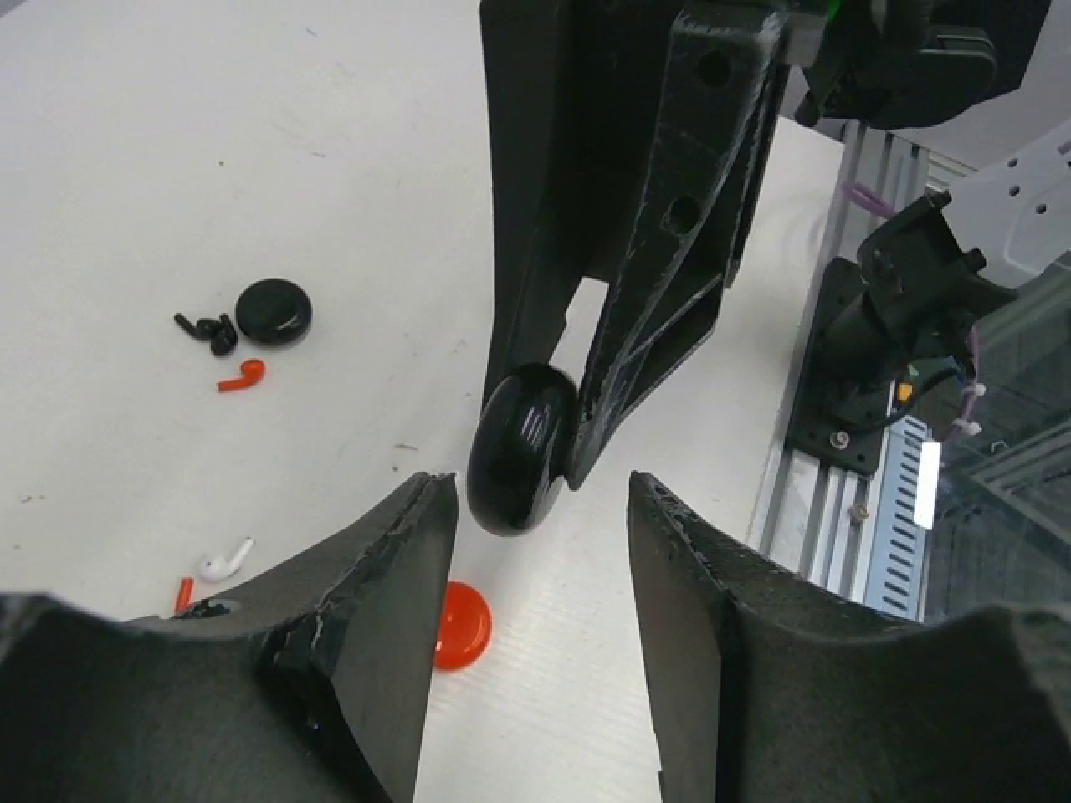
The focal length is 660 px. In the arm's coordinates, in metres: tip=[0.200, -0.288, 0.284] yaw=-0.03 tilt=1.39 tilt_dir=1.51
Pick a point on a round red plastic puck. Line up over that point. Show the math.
Round red plastic puck: at (466, 614)
Where the gripper would land: (521, 520)
Offset right in the picture ≈ 0.002 m
Offset up in the picture ≈ 0.023 m, after correcting for the viewing angle (in raw pixels, the point is below the landing spot)
Picture right, in the arm's axes = (cos(yaw), sin(yaw)) = (cos(-0.03), sin(-0.03)) = (1.000, -0.030)
Picture up, in the arm's axes = (-sin(yaw), cos(yaw)) = (0.030, 1.000)
Move = offset right × picture right + offset up × picture up = 0.002 × (1.000, -0.030) + 0.023 × (0.030, 1.000) = (0.003, 0.023) m
New position = tip + move = (0.200, -0.288) + (0.003, 0.023) = (0.203, -0.265) m
Length of the move = √(0.003² + 0.023²) = 0.023 m
Lined up before moving (within 0.02 m)? 0.023 ≥ 0.02, so no
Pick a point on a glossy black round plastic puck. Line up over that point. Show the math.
Glossy black round plastic puck: at (273, 313)
Where the gripper would land: (521, 520)
Offset right in the picture ≈ -0.139 m
Offset up in the picture ≈ 0.209 m
Picture right, in the arm's axes = (cos(yaw), sin(yaw)) = (cos(-0.03), sin(-0.03)) = (1.000, -0.030)
Picture up, in the arm's axes = (-sin(yaw), cos(yaw)) = (0.030, 1.000)
Move = offset right × picture right + offset up × picture up = -0.139 × (1.000, -0.030) + 0.209 × (0.030, 1.000) = (-0.133, 0.213) m
New position = tip + move = (0.200, -0.288) + (-0.133, 0.213) = (0.067, -0.075) m
Length of the move = √((-0.133)² + 0.213²) = 0.251 m
Lined up before moving (within 0.02 m)? 0.251 ≥ 0.02, so no
